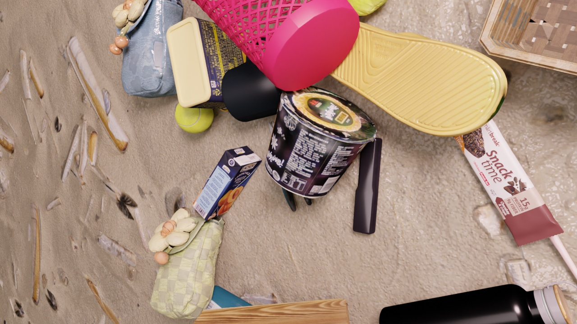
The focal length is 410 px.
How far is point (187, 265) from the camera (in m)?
0.654
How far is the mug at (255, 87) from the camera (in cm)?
62.2
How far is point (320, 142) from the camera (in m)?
0.507
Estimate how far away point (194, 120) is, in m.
0.684
